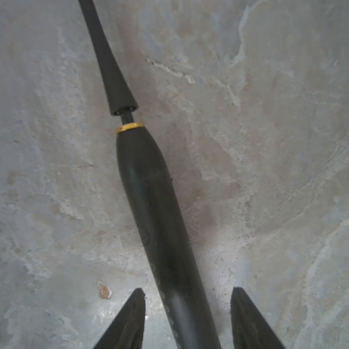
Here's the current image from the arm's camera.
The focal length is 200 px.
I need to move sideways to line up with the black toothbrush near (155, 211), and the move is 1.6 cm left.
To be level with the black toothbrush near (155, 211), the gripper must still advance 1.6 cm.
